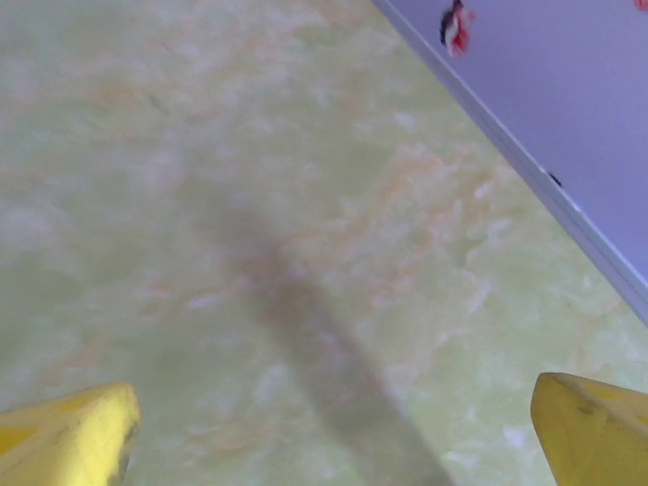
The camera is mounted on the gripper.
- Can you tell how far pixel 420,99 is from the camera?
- Roughly 0.275 m
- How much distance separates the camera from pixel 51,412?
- Roughly 0.076 m
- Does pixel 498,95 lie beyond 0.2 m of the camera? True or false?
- True
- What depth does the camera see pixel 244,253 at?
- Roughly 0.217 m
